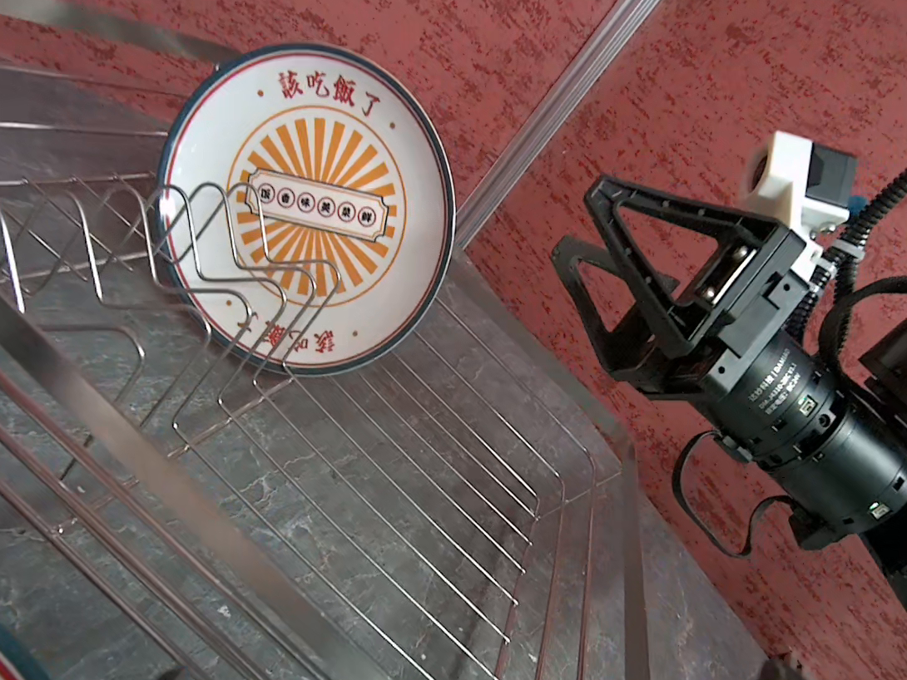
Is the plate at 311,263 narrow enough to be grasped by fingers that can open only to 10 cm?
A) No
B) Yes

A

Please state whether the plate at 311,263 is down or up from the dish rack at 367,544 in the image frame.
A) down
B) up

B

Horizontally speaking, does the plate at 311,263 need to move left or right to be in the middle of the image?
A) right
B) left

A

